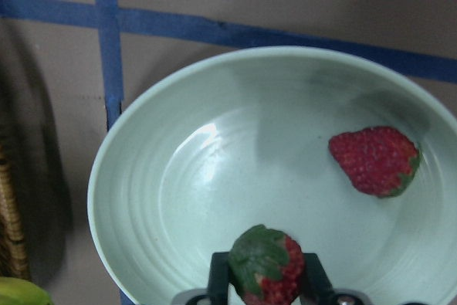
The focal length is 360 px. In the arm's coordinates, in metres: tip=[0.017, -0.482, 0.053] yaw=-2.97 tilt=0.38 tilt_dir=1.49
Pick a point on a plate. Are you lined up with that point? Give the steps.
Plate: at (217, 154)
Where the gripper would land: (266, 272)
Error right in the image ≈ -0.027 m
Error up in the image ≈ 0.035 m
Image right, in the arm's axes = (cos(yaw), sin(yaw)) = (cos(-2.97), sin(-2.97)) = (-0.985, -0.171)
Image up, in the arm's axes = (-sin(yaw), cos(yaw)) = (0.171, -0.985)
Move = error right × image right + error up × image up = -0.027 × (-0.985, -0.171) + 0.035 × (0.171, -0.985) = (0.033, -0.030) m
New position = tip + move = (0.017, -0.482) + (0.033, -0.030) = (0.050, -0.512) m
Length of the move = √(0.033² + (-0.030)²) = 0.045 m
Lined up (within 0.02 m)? 0.045 ≥ 0.02, so no
